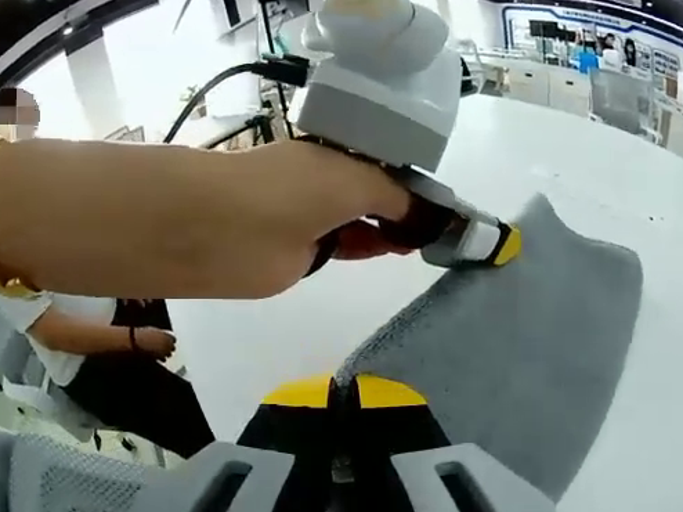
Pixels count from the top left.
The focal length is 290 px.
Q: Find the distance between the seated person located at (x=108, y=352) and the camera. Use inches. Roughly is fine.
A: 19 inches
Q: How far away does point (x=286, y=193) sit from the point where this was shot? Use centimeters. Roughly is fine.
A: 10 centimeters
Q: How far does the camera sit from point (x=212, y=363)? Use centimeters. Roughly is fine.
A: 26 centimeters
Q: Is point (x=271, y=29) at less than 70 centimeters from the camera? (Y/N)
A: N
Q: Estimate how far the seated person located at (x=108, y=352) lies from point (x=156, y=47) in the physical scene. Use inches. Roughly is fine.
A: 153 inches
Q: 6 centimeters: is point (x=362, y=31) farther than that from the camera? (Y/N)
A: Y
